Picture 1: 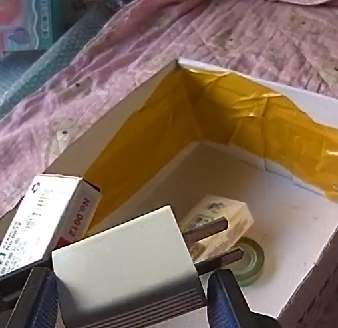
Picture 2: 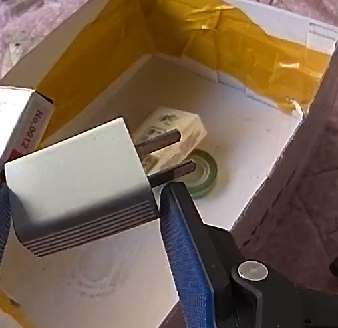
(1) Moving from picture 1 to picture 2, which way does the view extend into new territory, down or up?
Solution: Down.
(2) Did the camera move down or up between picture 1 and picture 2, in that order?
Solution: Down.
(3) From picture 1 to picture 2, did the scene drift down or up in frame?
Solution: Up.
